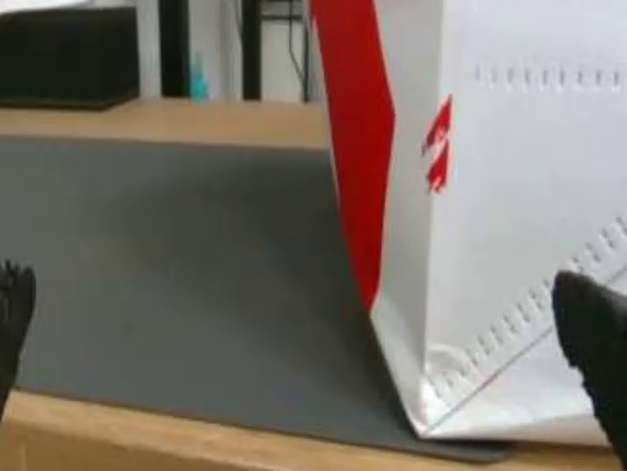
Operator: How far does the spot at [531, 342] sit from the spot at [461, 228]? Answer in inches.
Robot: 1.7in.
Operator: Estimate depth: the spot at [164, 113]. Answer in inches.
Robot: 31.2in.
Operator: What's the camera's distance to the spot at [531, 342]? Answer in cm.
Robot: 24.4cm.
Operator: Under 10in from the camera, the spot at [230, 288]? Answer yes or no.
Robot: No.
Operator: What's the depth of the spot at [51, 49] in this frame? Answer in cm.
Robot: 77.8cm.
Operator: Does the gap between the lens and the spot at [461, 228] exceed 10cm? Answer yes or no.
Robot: Yes.
